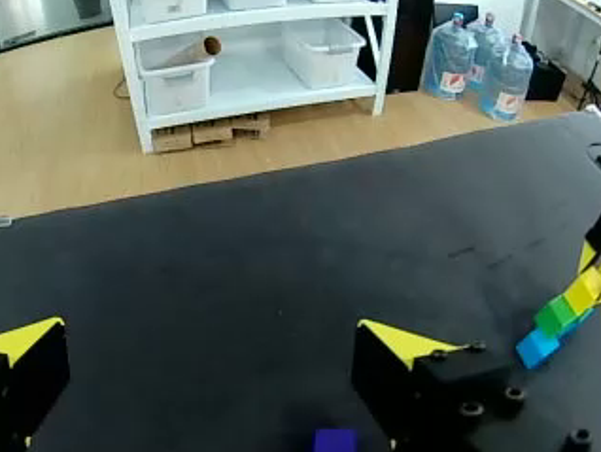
Tell me the distance from the viewpoint to the spot at pixel (12,167). Measure in feet. Tell me briefly.
It's about 4.8 ft away.

Tell me the distance from the viewpoint to the spot at pixel (114,38). Measure in feet. Tell me briefly.
It's about 7.8 ft away.

Tell me the distance from the viewpoint to the spot at pixel (182,80). Measure in feet. Tell me briefly.
It's about 4.7 ft away.

Tell me the distance from the viewpoint to the spot at pixel (206,377). Measure in feet. Tell me briefly.
It's about 1.0 ft away.

